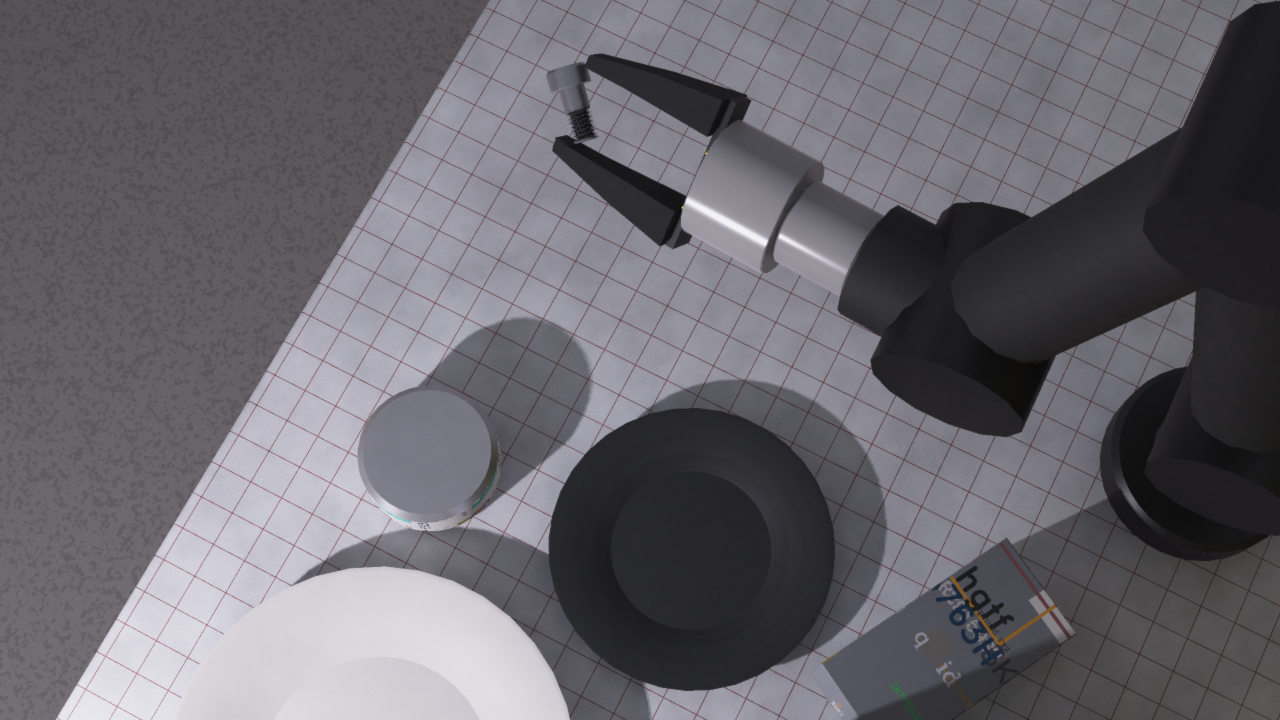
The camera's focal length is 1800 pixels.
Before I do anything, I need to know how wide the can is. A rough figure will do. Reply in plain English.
85 millimeters or so.

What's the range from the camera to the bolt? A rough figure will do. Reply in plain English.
I'd say 1039 millimeters.

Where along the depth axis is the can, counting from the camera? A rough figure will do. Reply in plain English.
Roughly 1078 millimeters from the viewpoint.

